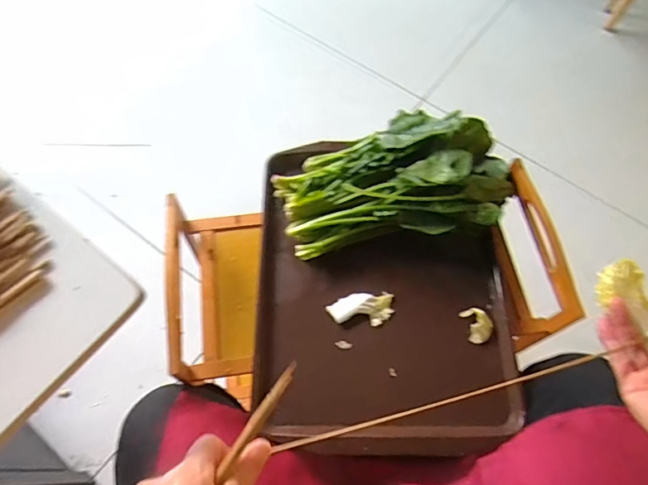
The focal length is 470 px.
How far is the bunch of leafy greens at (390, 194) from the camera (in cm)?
63.9
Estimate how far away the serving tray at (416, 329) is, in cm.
60.4
